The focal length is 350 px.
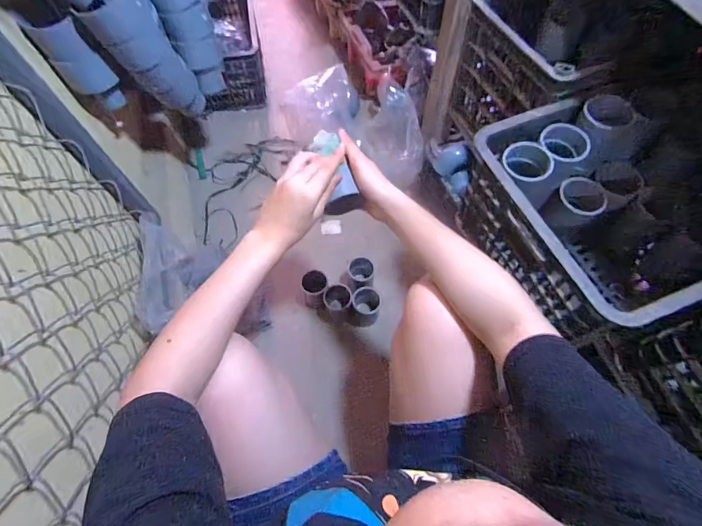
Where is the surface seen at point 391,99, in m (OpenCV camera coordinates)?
(0.119, -0.484, 1.039)

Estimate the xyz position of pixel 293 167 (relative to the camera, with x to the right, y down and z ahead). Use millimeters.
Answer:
(-73, -122, 446)

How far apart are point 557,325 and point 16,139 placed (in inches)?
31.63

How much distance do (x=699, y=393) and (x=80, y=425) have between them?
79.2 cm

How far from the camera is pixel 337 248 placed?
1.046m

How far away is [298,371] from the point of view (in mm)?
865

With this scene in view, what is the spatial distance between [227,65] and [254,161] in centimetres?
33.6

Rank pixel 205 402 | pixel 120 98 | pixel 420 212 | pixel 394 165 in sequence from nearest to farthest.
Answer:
pixel 205 402 < pixel 420 212 < pixel 120 98 < pixel 394 165

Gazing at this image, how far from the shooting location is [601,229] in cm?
58.2

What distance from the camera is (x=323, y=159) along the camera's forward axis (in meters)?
0.449

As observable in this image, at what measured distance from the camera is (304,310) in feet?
2.971

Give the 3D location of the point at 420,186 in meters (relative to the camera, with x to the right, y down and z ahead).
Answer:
(0.193, -0.211, 0.972)

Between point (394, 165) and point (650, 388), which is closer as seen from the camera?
point (650, 388)

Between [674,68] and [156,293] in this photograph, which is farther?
[156,293]

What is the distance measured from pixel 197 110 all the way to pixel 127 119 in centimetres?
33.2

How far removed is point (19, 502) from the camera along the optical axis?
1.162ft

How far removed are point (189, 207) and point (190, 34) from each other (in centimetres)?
47.5

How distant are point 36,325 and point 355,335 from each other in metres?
0.623

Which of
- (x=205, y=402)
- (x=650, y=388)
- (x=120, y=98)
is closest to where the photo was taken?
(x=205, y=402)

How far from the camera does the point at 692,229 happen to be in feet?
1.684

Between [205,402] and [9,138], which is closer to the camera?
[205,402]

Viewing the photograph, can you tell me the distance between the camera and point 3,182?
44.6cm

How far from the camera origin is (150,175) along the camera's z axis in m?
0.948
